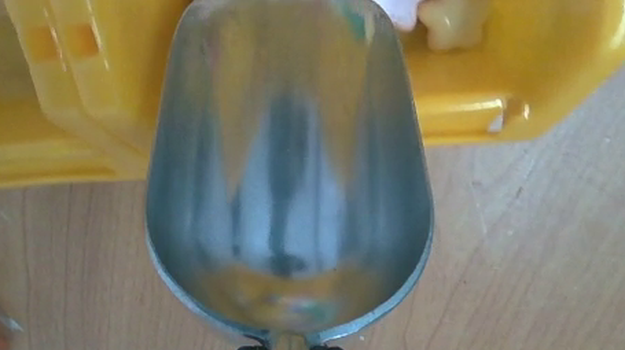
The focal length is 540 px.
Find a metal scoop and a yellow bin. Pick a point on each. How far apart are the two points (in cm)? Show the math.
Metal scoop: at (286, 154), depth ≈ 10.9 cm
Yellow bin: at (540, 17), depth ≈ 13.2 cm
Offset in the image plane ≈ 7.2 cm
Depth offset = 13.2 - 10.9 = 2.3 cm
Total distance = √(offset in the image plane² + depth offset²) = √(7.2² + 2.3²) = 7.6 cm
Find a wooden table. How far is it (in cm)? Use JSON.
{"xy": [568, 305], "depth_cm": 23.4}
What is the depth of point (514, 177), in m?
0.21
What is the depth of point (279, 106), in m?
0.11
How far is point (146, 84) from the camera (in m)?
0.14
